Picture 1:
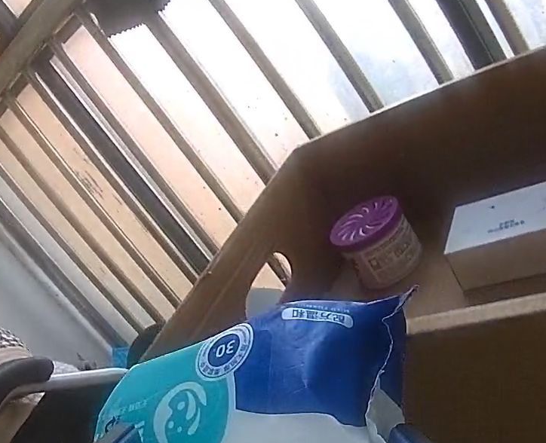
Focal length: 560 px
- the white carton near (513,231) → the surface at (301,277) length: 19.5 centimeters
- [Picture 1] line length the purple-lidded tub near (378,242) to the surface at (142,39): 65.5 centimeters
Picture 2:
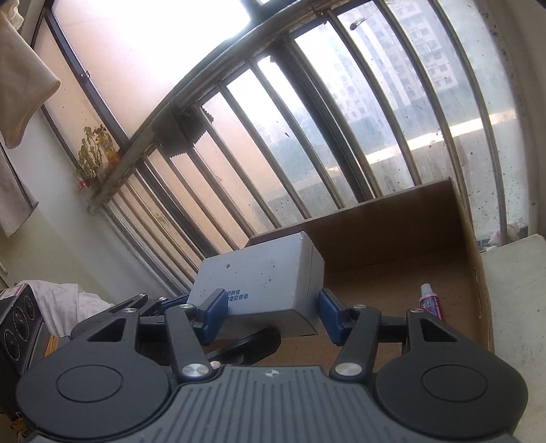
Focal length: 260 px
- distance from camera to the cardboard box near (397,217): 35.3 centimeters
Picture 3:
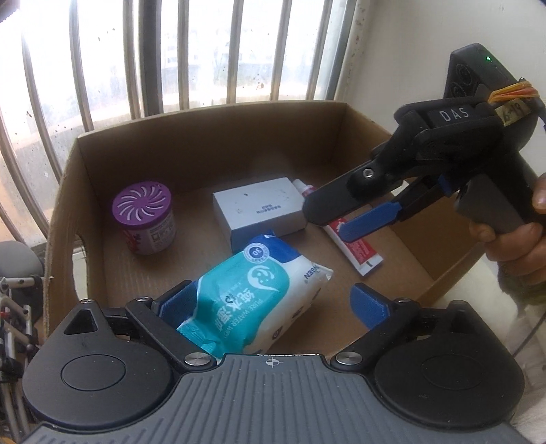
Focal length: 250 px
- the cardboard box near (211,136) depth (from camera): 28.7 centimeters
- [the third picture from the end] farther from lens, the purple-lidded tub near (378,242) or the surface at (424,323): the purple-lidded tub near (378,242)
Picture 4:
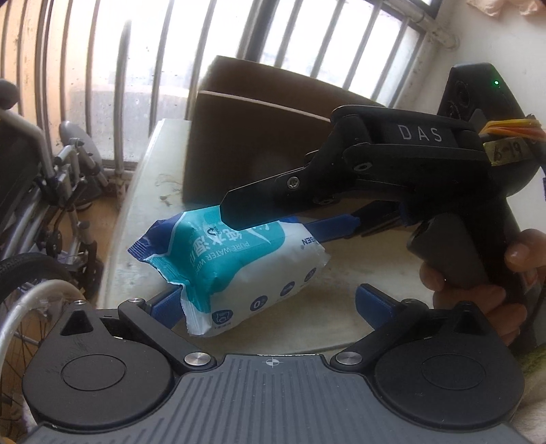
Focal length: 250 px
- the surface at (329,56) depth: 69.1 centimeters
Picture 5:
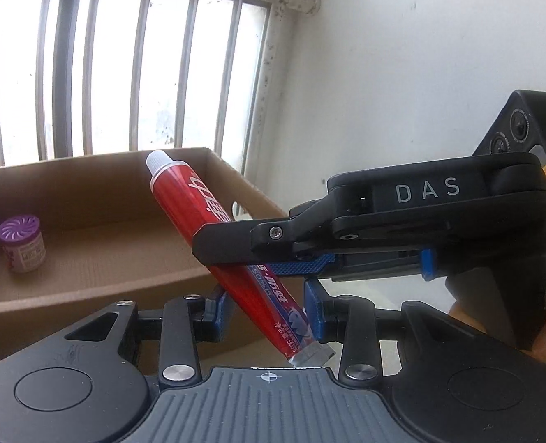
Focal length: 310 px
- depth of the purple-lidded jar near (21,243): 27.8 centimeters
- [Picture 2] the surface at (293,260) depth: 12.5 centimeters
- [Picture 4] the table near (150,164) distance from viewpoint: 27.5 centimeters
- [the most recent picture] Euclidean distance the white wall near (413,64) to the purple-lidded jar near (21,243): 73.1 centimeters
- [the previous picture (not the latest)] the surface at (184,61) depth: 61.3 centimeters
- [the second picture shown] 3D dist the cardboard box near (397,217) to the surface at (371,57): 41.8 centimeters
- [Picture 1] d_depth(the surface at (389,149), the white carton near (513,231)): 13.4 centimeters
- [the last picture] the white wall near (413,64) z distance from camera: 52.1 centimeters
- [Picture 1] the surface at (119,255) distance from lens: 131.9 centimeters
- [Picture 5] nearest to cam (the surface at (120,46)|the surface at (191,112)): the surface at (120,46)
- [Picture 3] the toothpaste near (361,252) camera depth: 30.2 centimeters
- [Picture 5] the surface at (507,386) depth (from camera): 4.6 centimeters
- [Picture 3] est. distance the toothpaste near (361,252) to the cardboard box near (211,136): 23.1 centimeters
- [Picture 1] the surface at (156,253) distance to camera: 125.4 centimeters
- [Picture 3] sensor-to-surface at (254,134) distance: 31.7 centimeters
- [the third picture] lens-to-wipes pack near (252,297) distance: 17.7 centimeters
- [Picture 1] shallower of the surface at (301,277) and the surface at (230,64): the surface at (301,277)
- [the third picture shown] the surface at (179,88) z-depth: 52.4 centimeters
